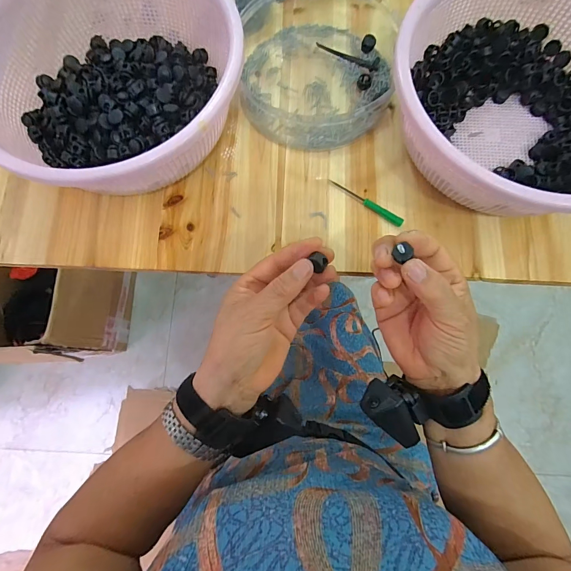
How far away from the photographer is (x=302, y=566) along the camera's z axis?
0.19 m

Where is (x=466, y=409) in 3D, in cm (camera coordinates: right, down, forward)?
(14.3, 9.9, 26.1)

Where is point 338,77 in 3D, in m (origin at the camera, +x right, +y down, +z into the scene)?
(0.068, -0.266, 0.422)

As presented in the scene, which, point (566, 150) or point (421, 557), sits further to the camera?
point (566, 150)

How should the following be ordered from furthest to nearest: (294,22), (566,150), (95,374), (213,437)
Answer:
1. (95,374)
2. (294,22)
3. (566,150)
4. (213,437)

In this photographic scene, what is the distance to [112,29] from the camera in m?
0.45

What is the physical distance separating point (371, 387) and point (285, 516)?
0.12 m

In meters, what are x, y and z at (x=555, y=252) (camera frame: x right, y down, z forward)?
(0.299, -0.036, 0.364)

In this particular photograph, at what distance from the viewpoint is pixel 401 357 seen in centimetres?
27.1

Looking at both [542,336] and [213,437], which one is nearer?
[213,437]

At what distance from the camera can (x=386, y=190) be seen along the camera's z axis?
389mm

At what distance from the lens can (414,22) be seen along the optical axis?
0.32m

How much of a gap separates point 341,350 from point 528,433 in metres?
0.87

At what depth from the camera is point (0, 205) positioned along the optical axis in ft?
1.30

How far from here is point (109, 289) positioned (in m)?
0.93

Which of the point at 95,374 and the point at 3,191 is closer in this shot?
the point at 3,191

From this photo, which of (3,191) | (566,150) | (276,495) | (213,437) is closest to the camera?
(276,495)

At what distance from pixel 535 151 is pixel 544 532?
38.4 cm

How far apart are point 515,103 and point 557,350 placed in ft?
3.40

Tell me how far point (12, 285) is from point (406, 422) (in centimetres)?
131.3

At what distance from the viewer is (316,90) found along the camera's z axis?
413 mm

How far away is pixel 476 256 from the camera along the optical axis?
0.36 meters

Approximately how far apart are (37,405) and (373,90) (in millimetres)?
1306
